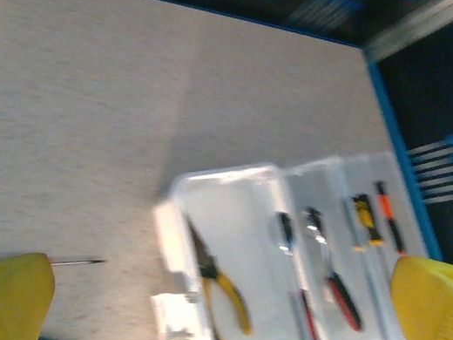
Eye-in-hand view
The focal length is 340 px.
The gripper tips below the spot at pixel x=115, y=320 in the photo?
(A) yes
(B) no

(B) no

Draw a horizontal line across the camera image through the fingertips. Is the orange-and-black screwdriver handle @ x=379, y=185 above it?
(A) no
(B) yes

(B) yes

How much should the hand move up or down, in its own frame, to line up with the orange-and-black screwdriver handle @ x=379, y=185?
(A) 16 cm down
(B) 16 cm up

(A) 16 cm down

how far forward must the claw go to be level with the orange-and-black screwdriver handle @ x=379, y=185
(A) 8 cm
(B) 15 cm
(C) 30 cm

(C) 30 cm

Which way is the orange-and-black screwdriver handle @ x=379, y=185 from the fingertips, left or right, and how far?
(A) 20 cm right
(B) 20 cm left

(A) 20 cm right

